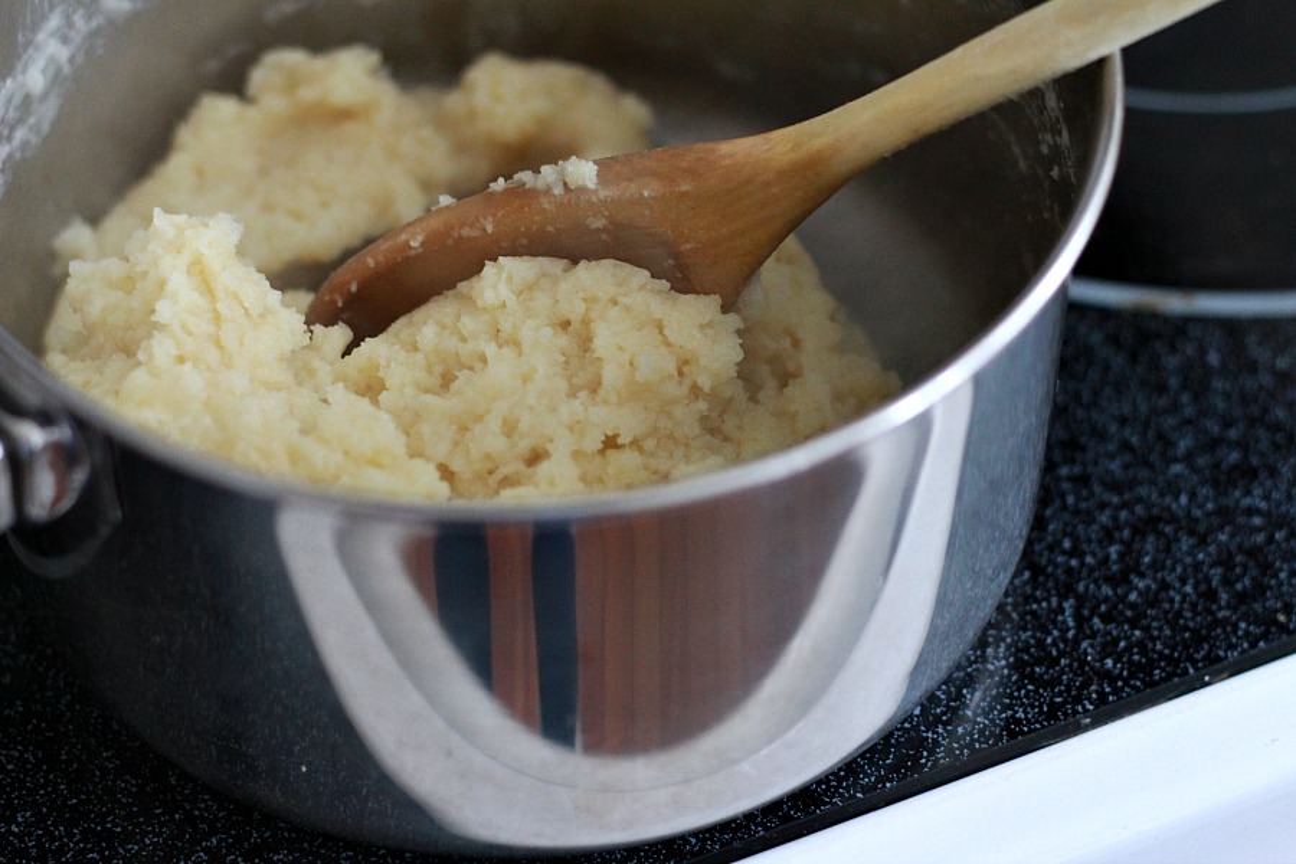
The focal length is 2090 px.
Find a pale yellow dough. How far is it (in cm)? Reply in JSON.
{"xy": [455, 353], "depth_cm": 38.6}
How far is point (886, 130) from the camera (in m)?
0.363
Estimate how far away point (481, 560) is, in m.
0.293
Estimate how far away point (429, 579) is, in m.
0.295
